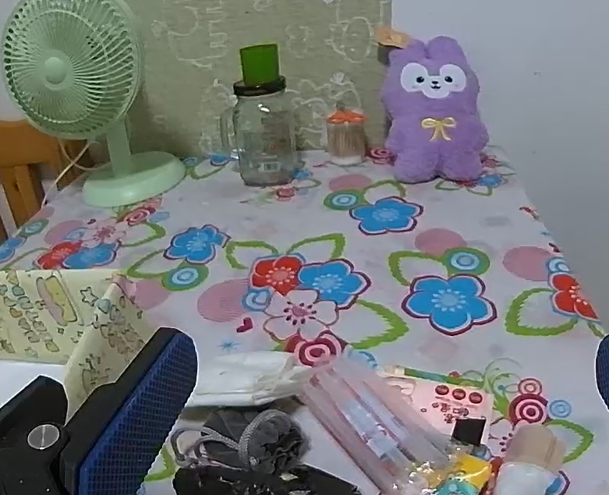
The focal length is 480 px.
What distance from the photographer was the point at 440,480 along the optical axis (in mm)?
230

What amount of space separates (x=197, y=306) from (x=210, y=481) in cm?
21.9

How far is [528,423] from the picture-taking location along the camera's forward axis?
279 millimetres

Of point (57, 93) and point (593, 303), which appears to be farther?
point (593, 303)

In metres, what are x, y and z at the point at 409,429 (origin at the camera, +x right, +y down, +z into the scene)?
(0.054, 0.101, 0.248)

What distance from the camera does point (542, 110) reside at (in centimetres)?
68.4

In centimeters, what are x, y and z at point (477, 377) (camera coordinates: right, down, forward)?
(12.1, 9.7, 32.3)

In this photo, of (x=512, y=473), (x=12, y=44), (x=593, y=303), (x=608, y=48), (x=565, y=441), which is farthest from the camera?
(x=593, y=303)

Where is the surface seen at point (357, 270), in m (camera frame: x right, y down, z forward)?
(0.050, 0.023, 0.460)

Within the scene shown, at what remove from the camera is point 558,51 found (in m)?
0.630

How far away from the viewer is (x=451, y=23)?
63.9cm

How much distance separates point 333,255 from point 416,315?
5.00 inches

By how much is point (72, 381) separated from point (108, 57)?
1.407ft

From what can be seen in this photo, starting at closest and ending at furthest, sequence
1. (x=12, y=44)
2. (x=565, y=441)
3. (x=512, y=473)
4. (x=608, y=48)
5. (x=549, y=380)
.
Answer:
(x=512, y=473) < (x=565, y=441) < (x=549, y=380) < (x=12, y=44) < (x=608, y=48)

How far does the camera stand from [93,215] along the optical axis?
2.104 ft

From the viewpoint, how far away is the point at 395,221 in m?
0.532

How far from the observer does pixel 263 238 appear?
21.14 inches

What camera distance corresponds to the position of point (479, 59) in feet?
2.164

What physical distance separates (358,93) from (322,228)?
0.285m

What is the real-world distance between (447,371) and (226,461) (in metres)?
0.169

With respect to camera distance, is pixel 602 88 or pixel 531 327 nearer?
pixel 531 327

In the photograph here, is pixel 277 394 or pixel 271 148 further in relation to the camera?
pixel 271 148

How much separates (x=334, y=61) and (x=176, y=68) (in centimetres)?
26.2
